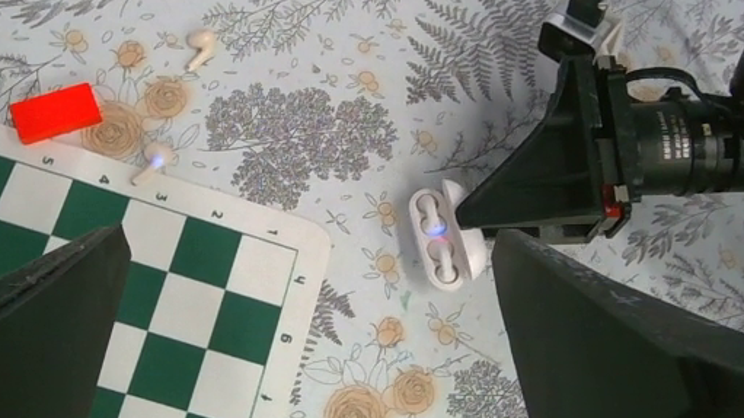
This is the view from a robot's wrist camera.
Q1. Determine the left-right offset of the earbud at <156, 153> from the fingertips.
A. 9.9cm left B. 9.9cm right
A1. A.

